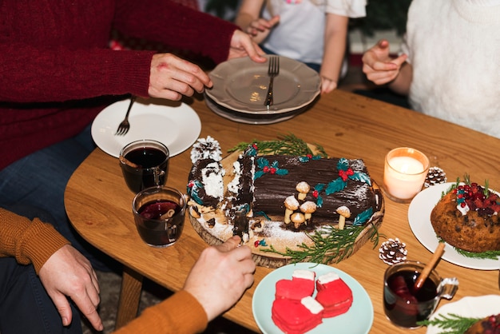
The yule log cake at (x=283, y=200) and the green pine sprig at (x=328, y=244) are 0.11 metres apart.
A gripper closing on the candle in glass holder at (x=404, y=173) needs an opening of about 0.08 metres.
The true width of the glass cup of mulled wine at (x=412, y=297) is 0.12 metres.
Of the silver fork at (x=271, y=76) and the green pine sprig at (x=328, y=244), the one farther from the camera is the silver fork.
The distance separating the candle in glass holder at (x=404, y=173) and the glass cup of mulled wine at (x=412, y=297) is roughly 0.25 metres.
